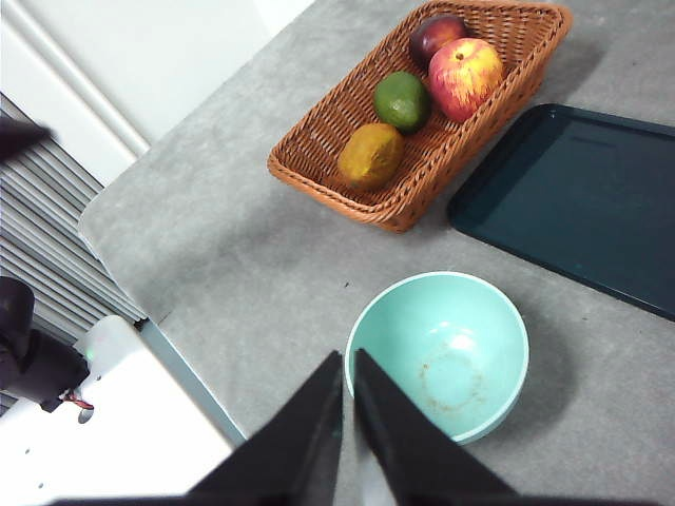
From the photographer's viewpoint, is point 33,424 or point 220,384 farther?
point 33,424

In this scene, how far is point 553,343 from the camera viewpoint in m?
0.336

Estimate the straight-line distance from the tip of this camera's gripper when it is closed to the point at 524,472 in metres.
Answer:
0.232

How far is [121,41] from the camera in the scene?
1.117 metres

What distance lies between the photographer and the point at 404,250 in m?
0.437

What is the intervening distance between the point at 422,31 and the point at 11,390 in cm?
55.3

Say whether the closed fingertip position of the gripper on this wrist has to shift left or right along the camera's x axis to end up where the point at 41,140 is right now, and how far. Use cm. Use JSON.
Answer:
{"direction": "left", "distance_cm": 18.4}

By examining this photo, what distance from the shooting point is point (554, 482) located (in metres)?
0.288

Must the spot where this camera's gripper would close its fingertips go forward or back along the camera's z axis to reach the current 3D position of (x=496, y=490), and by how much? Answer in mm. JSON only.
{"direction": "back", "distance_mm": 57}

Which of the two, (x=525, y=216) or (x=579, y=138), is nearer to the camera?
(x=525, y=216)

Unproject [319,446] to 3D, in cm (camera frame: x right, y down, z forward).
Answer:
(-0.5, 3.3, 8.1)

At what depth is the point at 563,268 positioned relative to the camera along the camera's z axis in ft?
1.174

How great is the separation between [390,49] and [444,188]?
193 mm

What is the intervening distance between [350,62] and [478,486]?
2.216 ft

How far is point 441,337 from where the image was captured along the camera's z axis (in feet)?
1.192

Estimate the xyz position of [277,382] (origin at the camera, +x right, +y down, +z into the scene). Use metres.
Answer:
(-0.058, 0.111, 0.406)

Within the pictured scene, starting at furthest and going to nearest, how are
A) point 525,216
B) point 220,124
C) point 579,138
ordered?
point 220,124 > point 579,138 > point 525,216

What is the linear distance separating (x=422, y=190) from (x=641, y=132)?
194 millimetres

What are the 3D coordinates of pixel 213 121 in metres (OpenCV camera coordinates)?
(-0.202, -0.199, 0.729)

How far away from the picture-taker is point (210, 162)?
66.1 centimetres

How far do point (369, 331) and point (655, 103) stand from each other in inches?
12.87

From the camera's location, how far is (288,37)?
2.624 feet

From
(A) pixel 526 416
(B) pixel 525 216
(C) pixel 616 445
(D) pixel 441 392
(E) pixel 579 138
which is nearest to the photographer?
(C) pixel 616 445

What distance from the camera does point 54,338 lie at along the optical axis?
48.6cm

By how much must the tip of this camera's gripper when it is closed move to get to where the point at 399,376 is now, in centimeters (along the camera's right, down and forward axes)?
(3.9, 6.4, 23.3)

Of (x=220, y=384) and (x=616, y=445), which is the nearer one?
(x=616, y=445)

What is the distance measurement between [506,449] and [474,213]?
0.657ft
